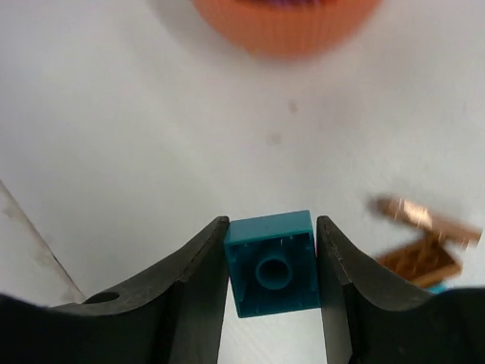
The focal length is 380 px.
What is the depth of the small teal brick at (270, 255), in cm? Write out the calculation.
Real size: about 3.3 cm
Endpoints: (265, 216), (278, 312)
Apparent size = sqrt((278 - 265)^2 + (312 - 216)^2) = 97 px
Distance = focal length * real size / apparent size = 380 * 3.3 / 97 = 12.9 cm
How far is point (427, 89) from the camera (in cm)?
28.0
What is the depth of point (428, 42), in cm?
28.2
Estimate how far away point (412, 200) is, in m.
0.276
